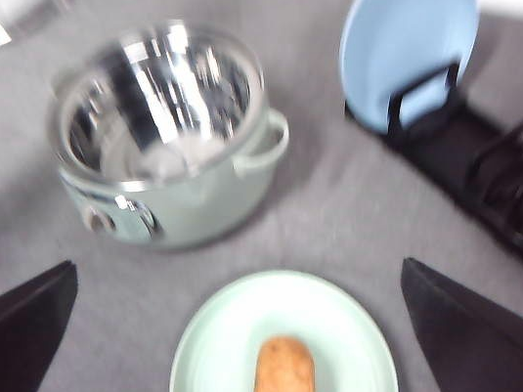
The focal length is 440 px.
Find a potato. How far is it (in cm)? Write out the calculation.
Pixel: (284, 369)
Opposite edges: (256, 369), (314, 369)
Size in pixels = 314 - 256 = 58 px
Real size ≈ 4.9 cm
Distance from the camera = focal length · real size / size in pixels = 440 · 4.9 / 58 = 37.2 cm
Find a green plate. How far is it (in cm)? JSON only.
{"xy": [212, 356], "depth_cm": 42.7}
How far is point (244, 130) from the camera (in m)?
0.434
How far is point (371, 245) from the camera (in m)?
0.483
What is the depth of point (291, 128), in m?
0.603
